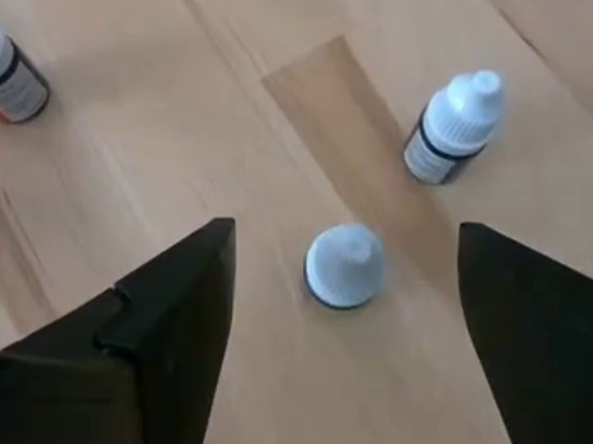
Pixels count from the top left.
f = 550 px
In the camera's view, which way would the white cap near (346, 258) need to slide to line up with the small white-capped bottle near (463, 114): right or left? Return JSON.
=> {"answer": "right"}
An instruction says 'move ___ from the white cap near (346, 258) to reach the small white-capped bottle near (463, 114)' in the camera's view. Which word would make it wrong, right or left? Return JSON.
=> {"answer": "left"}
